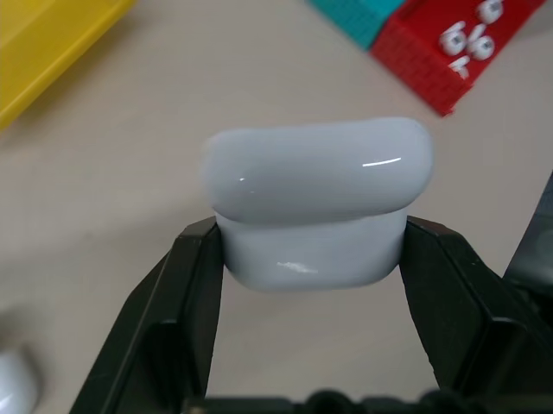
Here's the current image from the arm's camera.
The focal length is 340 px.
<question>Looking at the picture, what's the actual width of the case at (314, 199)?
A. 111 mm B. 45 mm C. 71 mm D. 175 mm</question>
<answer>B</answer>
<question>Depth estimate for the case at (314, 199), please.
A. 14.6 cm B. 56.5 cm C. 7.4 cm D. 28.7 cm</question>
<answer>C</answer>
